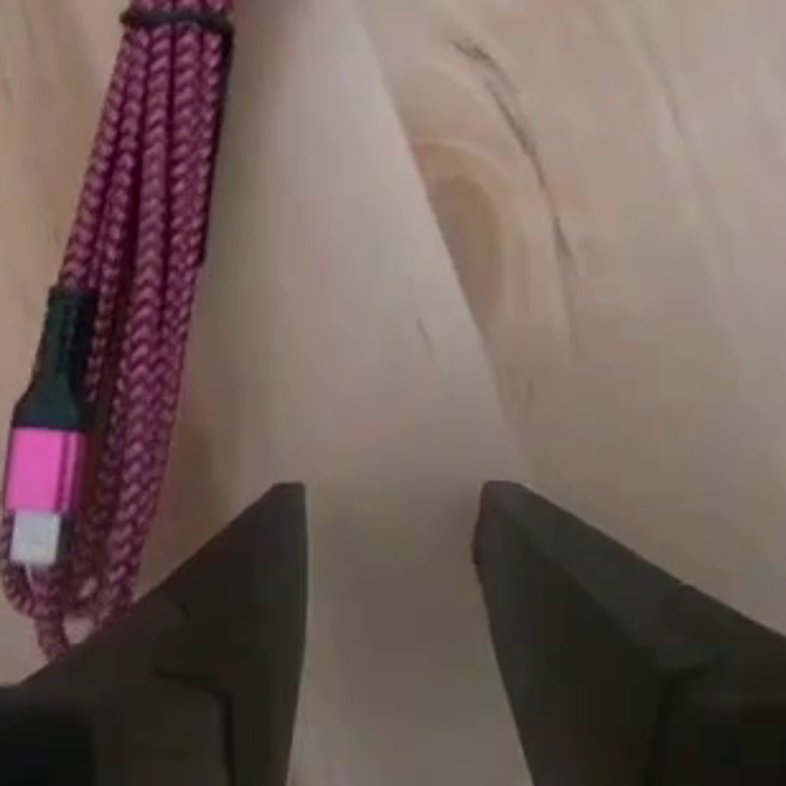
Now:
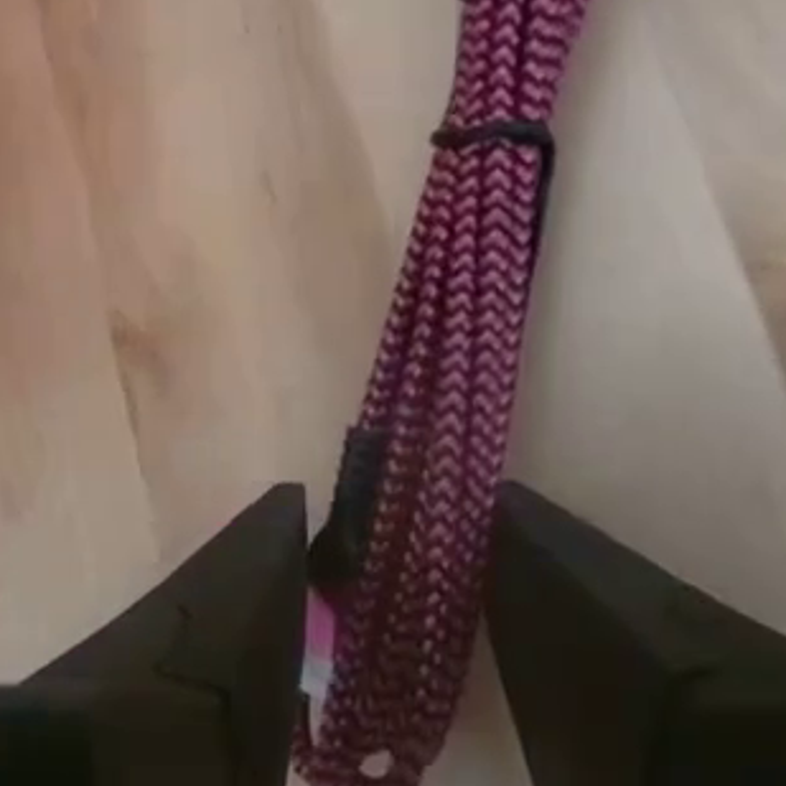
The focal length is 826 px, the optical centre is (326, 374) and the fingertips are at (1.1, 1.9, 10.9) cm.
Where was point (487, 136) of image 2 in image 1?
[176, 20]
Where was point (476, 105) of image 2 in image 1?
out of view
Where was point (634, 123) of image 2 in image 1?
[322, 30]
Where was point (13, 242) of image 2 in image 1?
out of view
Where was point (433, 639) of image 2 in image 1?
[140, 462]
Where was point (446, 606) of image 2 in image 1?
[149, 434]
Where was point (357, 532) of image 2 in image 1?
[76, 397]
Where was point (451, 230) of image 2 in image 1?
[145, 104]
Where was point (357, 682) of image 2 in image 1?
[77, 521]
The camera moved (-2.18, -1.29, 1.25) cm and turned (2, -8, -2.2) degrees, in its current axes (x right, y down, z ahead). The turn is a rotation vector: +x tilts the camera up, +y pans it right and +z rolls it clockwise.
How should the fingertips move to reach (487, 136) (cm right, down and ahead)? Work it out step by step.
In image 1: (176, 20)
Lens distortion: small
Corrected for the turn = (176, 20) rotated by (-2, 8, 2.2) degrees = (307, 55)
Parallax in x = 307 - 487 = -180 px
Pixels from centre = 307 - 326 = -19 px
Depth = (focal length · move right - pixels from centre · move ahead) / parallax = (826 · (-2.18) - (-19) · 1.25) / (-180) = (-1800.68 - (-23.75)) / (-180) = -1776.93 / (-180) = 9.9 cm
Right of the camera = (x - centre x) · depth / focal length = (487 - 326) · 9.9 / 826 = 1.9 cm
Down from the camera = (y - centre y) · depth / focal length = (136 - 374) · 9.9 / 826 = -2.9 cm
From the fingertips = (right, down, depth) - fingertips = (1.9, -2.9, 9.9) - (1.1, 1.9, 10.9) = (0.8, -4.8, -1.0) cm
Between the fingers? no
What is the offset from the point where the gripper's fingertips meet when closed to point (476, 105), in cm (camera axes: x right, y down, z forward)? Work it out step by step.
In image 1: out of view, so can't triangulate
Estimated depth ≈ 9.7 cm
Right of the camera = (x - centre x) · depth / focal length = (476 - 326) · 9.7 / 826 = 1.8 cm
Down from the camera = (y - centre y) · depth / focal length = (105 - 374) · 9.7 / 826 = -3.2 cm
From the fingertips = (right, down, depth) - fingertips = (1.8, -3.2, 9.7) - (1.1, 1.9, 10.9) = (0.7, -5.1, -1.2) cm
Between the fingers? no
